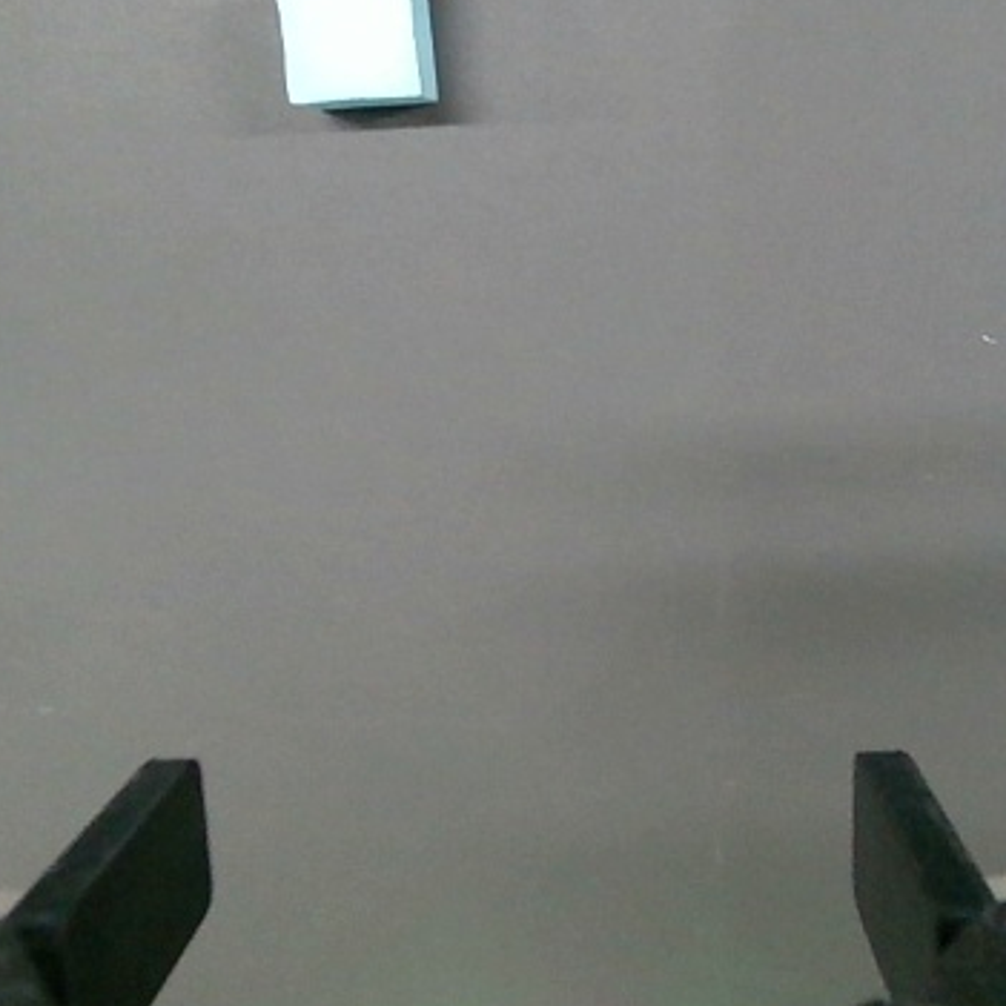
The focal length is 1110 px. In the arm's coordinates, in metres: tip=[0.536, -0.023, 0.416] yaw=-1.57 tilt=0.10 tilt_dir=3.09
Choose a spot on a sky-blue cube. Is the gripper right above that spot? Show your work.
Sky-blue cube: pixel (351, 10)
Where the gripper would land: (588, 376)
Gap right in the image: about -0.098 m
Gap up in the image: about 0.174 m
Image right, in the arm's axes = (cos(yaw), sin(yaw)) = (cos(-1.57), sin(-1.57)) = (0.001, -1.000)
Image up, in the arm's axes = (-sin(yaw), cos(yaw)) = (1.000, 0.001)
Move = gap right * image right + gap up * image up = -0.098 * (0.001, -1.000) + 0.174 * (1.000, 0.001) = (0.174, 0.098) m
Goal = tip + move = (0.536, -0.023) + (0.174, 0.098) = (0.710, 0.075) m
Distance to move = sqrt(0.174^2 + 0.098^2) = 0.200 m
Lined up (within 0.02 m)? 0.200 >= 0.02, so no
